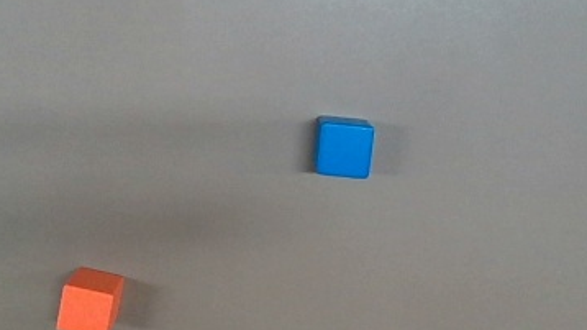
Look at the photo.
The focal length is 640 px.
Q1. Let's figure out how wide the blue cube seen at (345,148) is. Give it in mm.
A1. 55 mm, roughly.

Q2. Tell me the distance from the viewpoint to the orange-red cube seen at (87,302). Give it in mm.
A2. 620 mm.

Q3. distance the blue cube seen at (345,148) and the orange-red cube seen at (87,302)
Give it in mm.
A3. Straight line: 293 mm.

